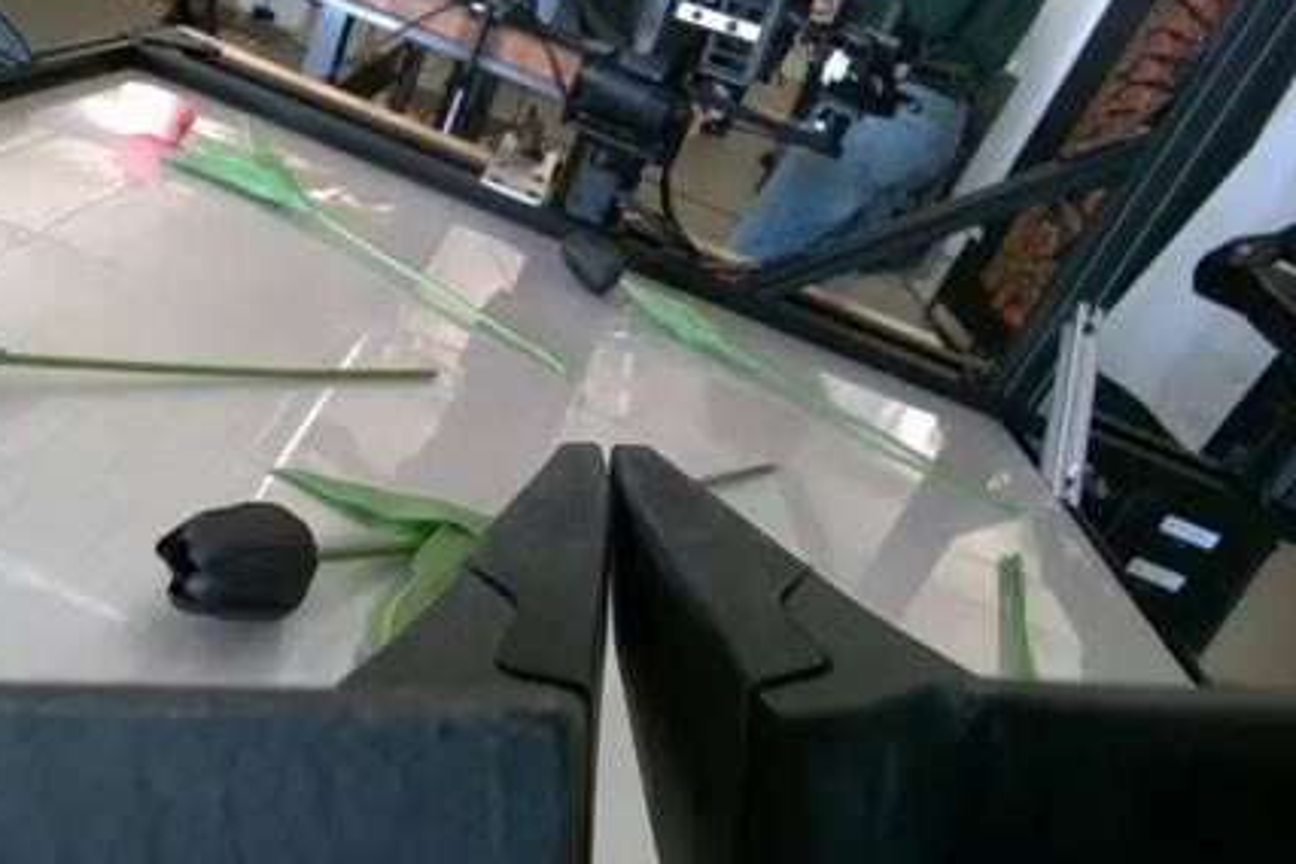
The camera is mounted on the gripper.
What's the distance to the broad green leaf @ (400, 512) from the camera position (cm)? approximately 36.7 cm
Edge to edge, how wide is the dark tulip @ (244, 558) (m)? approximately 0.045 m
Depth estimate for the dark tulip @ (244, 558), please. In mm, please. approximately 291 mm
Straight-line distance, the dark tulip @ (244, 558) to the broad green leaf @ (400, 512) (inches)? approximately 3.3 in
